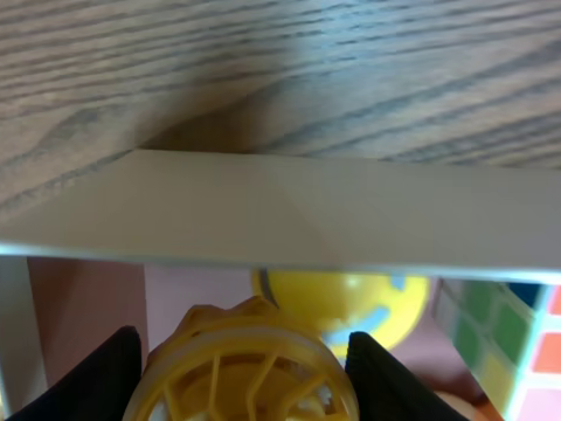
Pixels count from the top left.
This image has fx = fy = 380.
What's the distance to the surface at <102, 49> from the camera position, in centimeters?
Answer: around 13.7 centimetres
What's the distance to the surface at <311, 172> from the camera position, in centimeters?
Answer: around 13.0 centimetres
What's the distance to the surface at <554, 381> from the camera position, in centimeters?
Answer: around 11.8 centimetres
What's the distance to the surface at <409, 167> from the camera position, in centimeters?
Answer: around 14.6 centimetres
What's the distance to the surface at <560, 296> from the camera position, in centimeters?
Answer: around 10.9 centimetres
